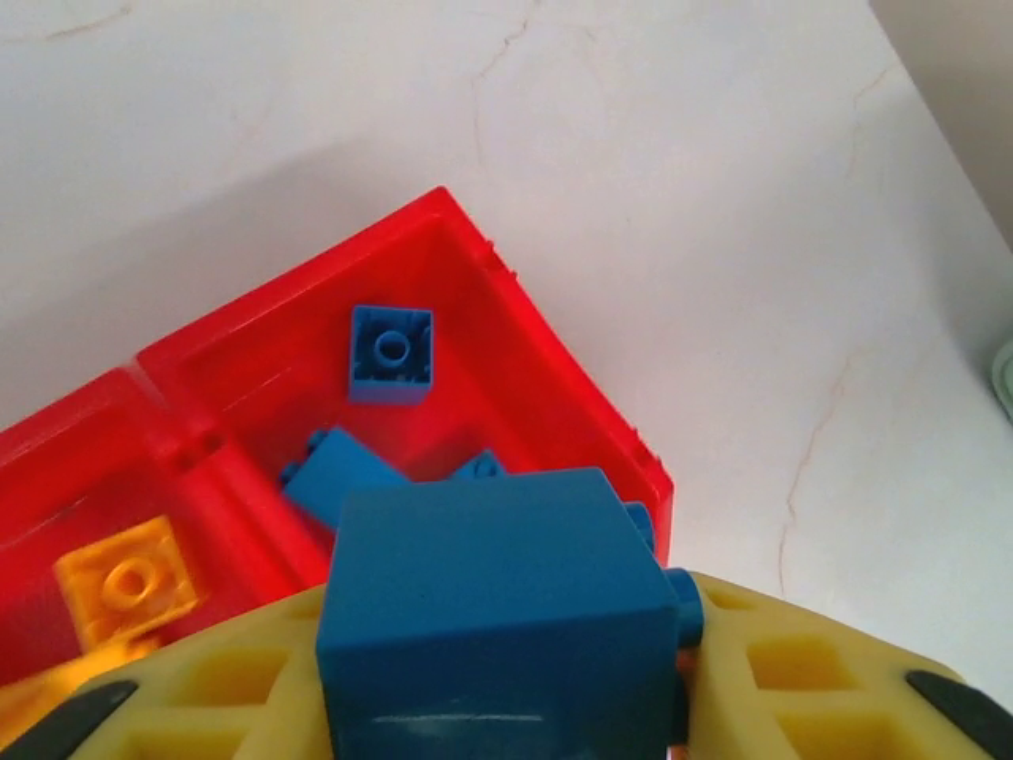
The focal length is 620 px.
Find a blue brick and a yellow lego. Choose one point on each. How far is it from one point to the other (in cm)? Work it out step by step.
Blue brick: pixel (391, 339), depth ≈ 24.8 cm
Yellow lego: pixel (124, 585), depth ≈ 20.3 cm
Difference across the image ≈ 11.6 cm
Depth difference = 24.8 − 20.3 = 4.5 cm
Total distance = √(difference across the image² + depth difference²) = √(11.6² + 4.5²) = 12.4 cm
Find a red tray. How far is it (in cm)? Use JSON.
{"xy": [508, 357], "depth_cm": 25.0}
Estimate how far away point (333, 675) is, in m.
0.06
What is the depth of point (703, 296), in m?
0.35
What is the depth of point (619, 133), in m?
0.36
